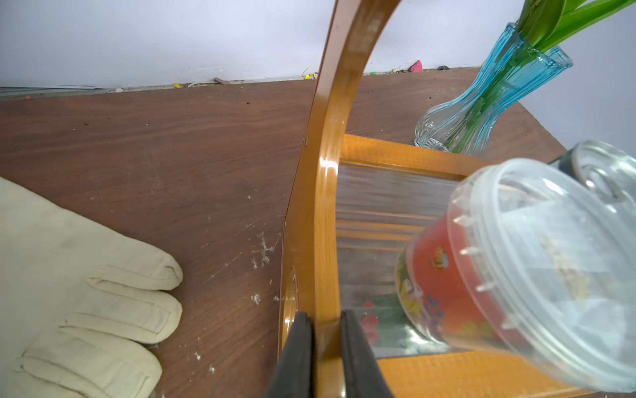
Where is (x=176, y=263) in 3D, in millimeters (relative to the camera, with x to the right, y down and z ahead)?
(-140, 61, 217)

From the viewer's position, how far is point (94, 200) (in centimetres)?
24.1

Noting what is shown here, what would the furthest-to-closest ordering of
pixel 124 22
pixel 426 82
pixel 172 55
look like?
pixel 426 82 > pixel 172 55 > pixel 124 22

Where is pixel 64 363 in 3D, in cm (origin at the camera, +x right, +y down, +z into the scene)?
(-19.7, 12.0, 17.1)

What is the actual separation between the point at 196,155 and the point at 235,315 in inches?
7.72

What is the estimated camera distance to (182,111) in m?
0.326

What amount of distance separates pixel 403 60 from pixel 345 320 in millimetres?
623

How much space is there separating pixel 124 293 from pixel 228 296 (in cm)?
9.0

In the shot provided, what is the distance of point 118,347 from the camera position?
0.184 meters

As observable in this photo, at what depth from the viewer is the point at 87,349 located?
17.9 cm

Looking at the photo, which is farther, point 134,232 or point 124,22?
point 124,22

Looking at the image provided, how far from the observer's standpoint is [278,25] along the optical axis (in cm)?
36.6

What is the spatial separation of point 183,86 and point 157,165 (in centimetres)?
16.1

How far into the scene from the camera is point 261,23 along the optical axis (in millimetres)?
354

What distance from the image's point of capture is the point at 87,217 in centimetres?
23.2

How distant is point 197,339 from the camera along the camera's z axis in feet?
0.690

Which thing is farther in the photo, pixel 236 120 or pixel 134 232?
pixel 236 120

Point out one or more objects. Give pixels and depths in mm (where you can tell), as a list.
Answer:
- red-labelled clear cup (533,269)
- white glove (86,302): 191 mm
